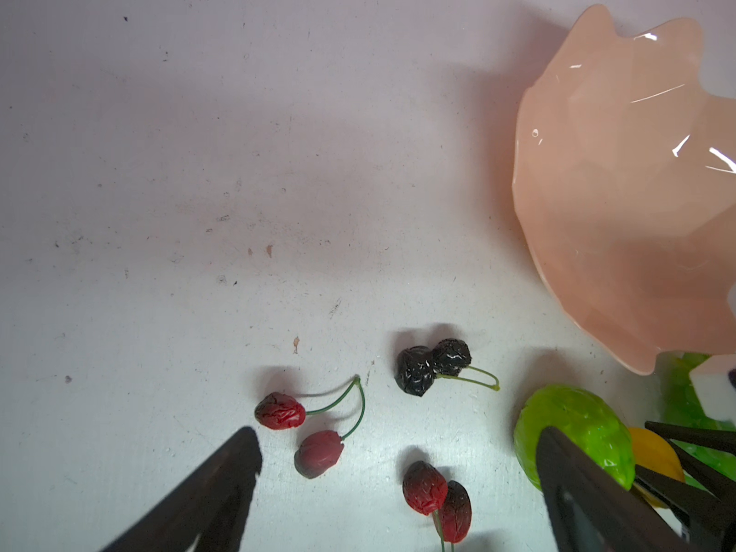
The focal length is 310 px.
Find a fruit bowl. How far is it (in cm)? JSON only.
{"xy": [647, 232], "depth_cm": 29.0}
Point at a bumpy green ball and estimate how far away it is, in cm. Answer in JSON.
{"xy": [565, 407], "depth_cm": 21.9}
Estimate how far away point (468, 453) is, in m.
0.245
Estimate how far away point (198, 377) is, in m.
0.199
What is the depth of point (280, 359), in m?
0.213
